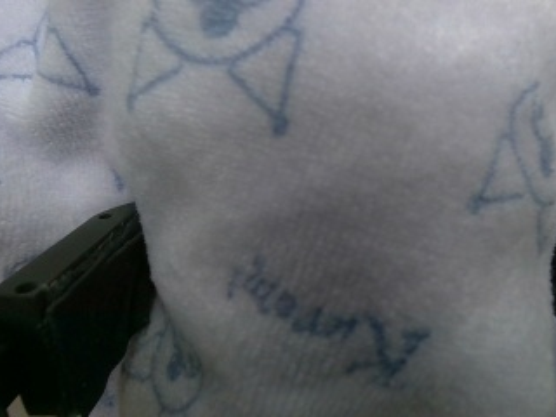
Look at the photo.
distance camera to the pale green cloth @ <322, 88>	Not in the image.
